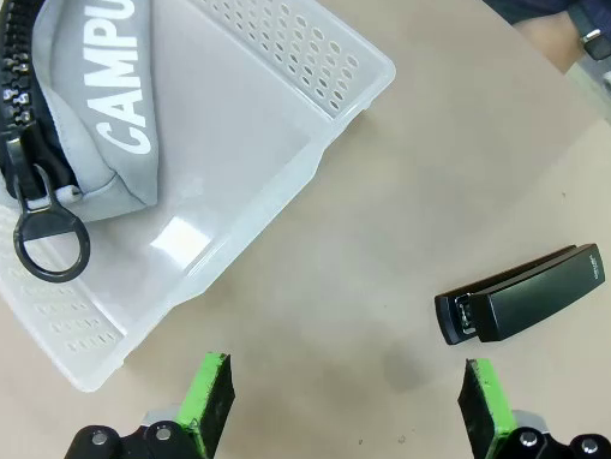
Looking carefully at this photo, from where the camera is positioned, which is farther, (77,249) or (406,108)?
(406,108)

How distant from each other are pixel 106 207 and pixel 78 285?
6.7cm

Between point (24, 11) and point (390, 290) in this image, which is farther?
point (390, 290)

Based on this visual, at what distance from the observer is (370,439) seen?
0.801 feet

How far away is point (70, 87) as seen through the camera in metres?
0.21

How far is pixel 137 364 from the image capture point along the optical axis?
24.0 centimetres

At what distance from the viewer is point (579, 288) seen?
231 mm

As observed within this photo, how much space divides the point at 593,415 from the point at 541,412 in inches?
2.17

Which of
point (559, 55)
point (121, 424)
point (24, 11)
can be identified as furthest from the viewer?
point (559, 55)

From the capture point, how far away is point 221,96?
270 mm

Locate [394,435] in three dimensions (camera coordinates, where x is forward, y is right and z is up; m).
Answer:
(0.245, 0.055, -0.129)

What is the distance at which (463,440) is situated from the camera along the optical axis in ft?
0.81

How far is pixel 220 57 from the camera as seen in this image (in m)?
0.27

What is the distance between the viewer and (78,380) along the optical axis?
0.16 m

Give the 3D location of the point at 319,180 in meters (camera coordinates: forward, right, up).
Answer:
(0.269, 0.009, 0.030)

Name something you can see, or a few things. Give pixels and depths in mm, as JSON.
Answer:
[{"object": "small black stapler", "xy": [521, 296], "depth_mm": 217}]

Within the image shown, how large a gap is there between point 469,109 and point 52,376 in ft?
1.11

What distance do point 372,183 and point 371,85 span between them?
0.08 meters
